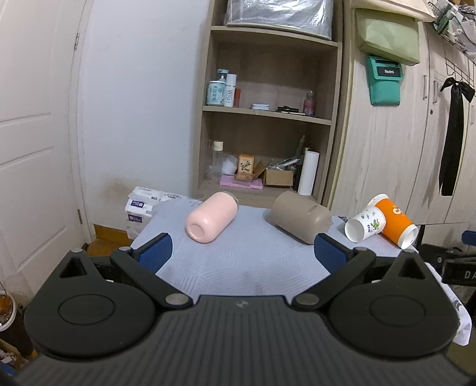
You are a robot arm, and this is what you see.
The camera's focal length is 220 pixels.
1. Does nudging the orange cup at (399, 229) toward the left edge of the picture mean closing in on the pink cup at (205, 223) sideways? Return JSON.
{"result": "yes"}
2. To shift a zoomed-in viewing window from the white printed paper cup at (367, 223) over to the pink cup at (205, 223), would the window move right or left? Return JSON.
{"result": "left"}
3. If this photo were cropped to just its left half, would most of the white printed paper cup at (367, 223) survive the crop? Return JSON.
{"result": "no"}
